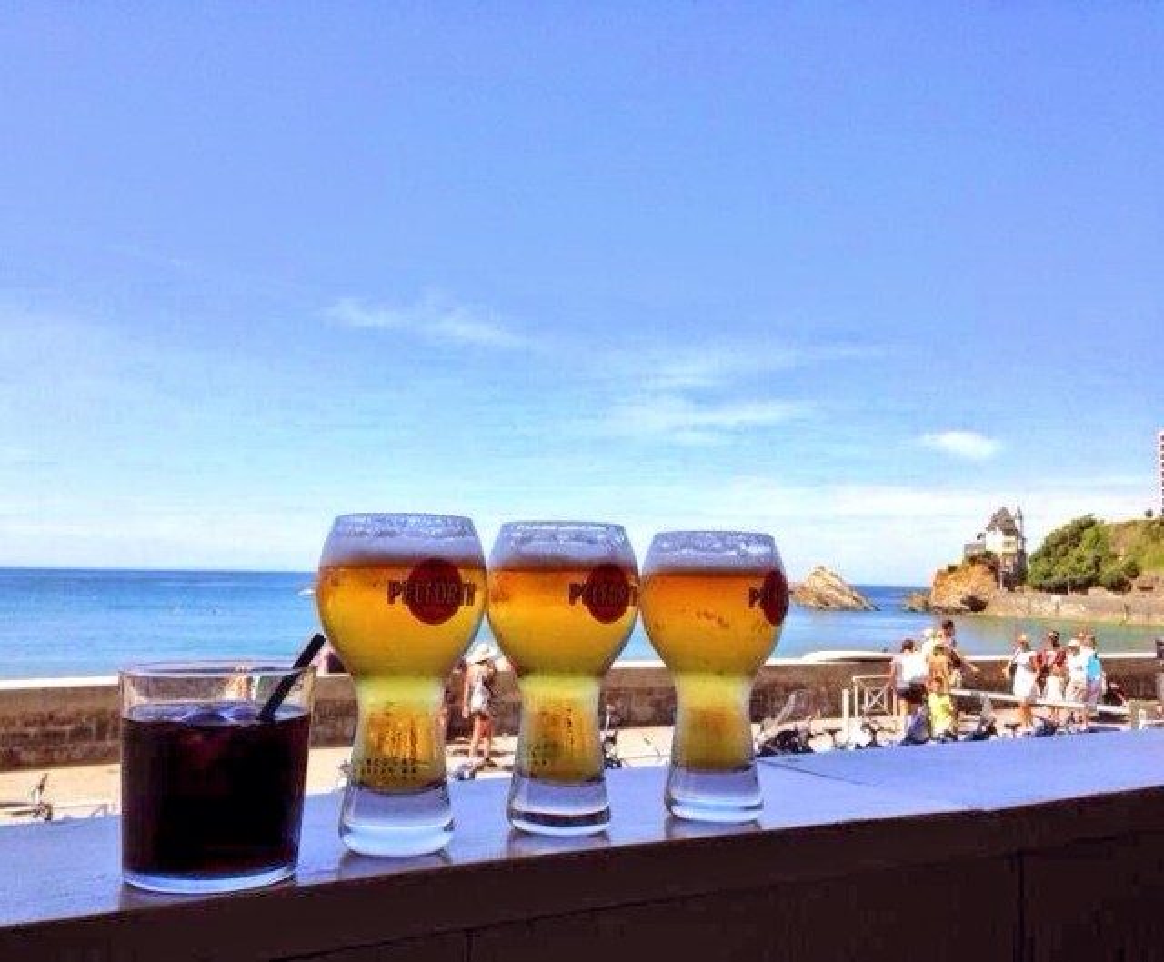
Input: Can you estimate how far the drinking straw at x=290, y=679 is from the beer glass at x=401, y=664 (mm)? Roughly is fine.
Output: 57 millimeters
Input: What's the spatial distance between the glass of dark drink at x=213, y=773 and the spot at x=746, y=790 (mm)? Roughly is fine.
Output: 290 millimeters
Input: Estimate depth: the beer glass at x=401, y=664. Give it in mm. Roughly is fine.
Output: 846 millimeters
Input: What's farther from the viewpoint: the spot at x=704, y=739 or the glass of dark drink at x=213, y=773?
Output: the spot at x=704, y=739
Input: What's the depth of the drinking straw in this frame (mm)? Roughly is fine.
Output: 813 millimeters
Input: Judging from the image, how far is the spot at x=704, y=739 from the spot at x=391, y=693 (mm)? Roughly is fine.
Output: 185 millimeters
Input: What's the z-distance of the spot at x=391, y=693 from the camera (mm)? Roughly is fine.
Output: 858 millimeters
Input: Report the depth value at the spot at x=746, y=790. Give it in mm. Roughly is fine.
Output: 941 millimeters
